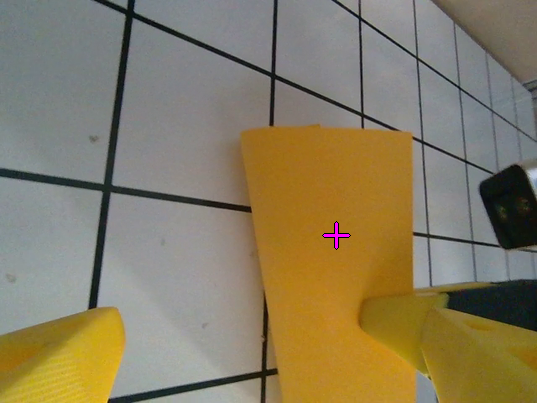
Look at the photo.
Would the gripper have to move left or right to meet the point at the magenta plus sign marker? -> right
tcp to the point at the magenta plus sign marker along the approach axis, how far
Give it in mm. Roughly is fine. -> 87
